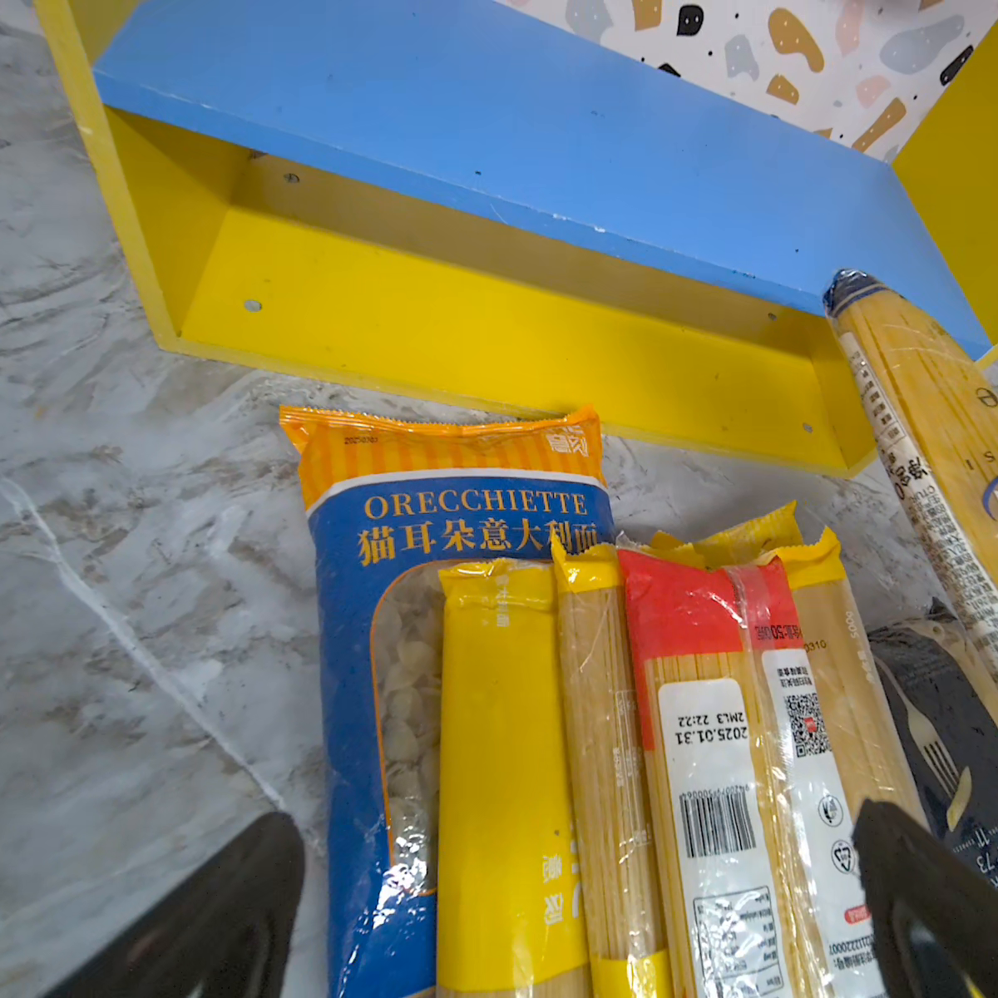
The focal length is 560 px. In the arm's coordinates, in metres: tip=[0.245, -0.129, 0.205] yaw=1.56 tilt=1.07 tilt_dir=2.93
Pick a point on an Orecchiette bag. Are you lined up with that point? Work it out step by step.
Orecchiette bag: at (417, 496)
Going straight down, the gripper lands at: (443, 884)
Error right in the image ≈ -0.033 m
Error up in the image ≈ 0.151 m
Image right, in the arm's axes = (cos(yaw), sin(yaw)) = (cos(1.56), sin(1.56)) = (0.011, 1.000)
Image up, in the arm's axes = (-sin(yaw), cos(yaw)) = (-1.000, 0.011)
Move = error right × image right + error up × image up = -0.033 × (0.011, 1.000) + 0.151 × (-1.000, 0.011) = (-0.151, -0.031) m
New position = tip + move = (0.245, -0.129) + (-0.151, -0.031) = (0.094, -0.160) m
Distance to move = √((-0.151)² + (-0.031)²) = 0.154 m
Lined up (within 0.02 m)? 0.154 ≥ 0.02, so no
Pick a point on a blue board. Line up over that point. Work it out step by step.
Blue board: at (451, 101)
Going straight down, the gripper lands at: (443, 884)
Error right in the image ≈ -0.049 m
Error up in the image ≈ 0.319 m
Image right, in the arm's axes = (cos(yaw), sin(yaw)) = (cos(1.56), sin(1.56)) = (0.011, 1.000)
Image up, in the arm's axes = (-sin(yaw), cos(yaw)) = (-1.000, 0.011)
Move = error right × image right + error up × image up = -0.049 × (0.011, 1.000) + 0.319 × (-1.000, 0.011) = (-0.320, -0.045) m
New position = tip + move = (0.245, -0.129) + (-0.320, -0.045) = (-0.075, -0.174) m
Distance to move = √((-0.320)² + (-0.045)²) = 0.323 m
Already lined up (within 0.02 m)? 0.323 ≥ 0.02, so no
